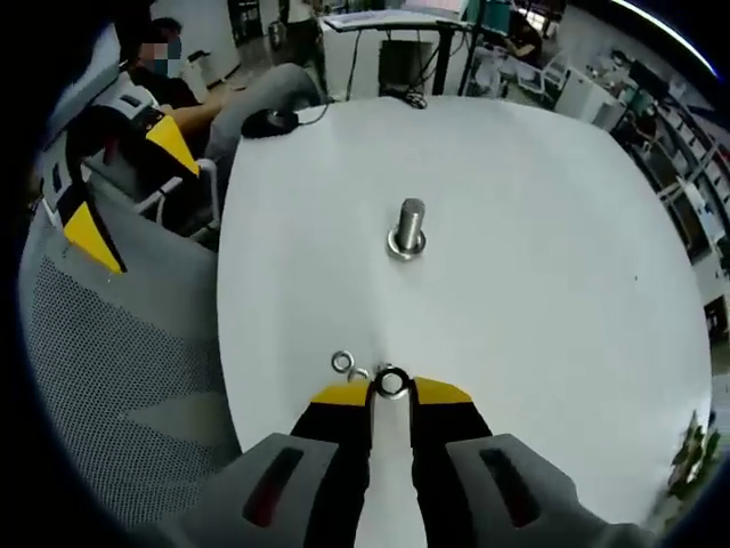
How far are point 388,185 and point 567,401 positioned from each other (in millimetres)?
329

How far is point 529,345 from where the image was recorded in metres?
0.202

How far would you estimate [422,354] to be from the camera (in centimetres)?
20.1

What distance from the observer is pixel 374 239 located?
248 mm

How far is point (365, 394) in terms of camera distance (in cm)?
9.0

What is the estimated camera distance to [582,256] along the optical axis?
24.8cm

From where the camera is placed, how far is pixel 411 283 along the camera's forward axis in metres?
0.228

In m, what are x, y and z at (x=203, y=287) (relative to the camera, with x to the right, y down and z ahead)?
(-0.206, 0.016, 0.225)

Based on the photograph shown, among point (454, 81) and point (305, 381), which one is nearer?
point (305, 381)

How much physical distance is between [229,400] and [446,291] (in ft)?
0.783

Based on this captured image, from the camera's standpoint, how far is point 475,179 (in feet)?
0.953

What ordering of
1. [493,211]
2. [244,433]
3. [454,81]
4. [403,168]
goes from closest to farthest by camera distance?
[244,433], [493,211], [403,168], [454,81]

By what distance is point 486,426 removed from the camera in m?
0.065

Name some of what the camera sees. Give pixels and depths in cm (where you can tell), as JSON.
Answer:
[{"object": "grey mesh chair", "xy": [103, 377]}, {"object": "thicker stud", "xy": [407, 228], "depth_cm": 20.0}, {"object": "small steel washer", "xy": [391, 381]}, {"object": "mouse", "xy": [270, 121], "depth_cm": 31.4}]

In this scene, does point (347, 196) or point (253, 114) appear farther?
point (253, 114)

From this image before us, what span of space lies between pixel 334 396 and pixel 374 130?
368 mm

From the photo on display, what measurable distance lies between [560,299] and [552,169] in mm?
257

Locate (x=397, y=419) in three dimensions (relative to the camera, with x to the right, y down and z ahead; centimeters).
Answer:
(1.4, 12.3, 17.7)
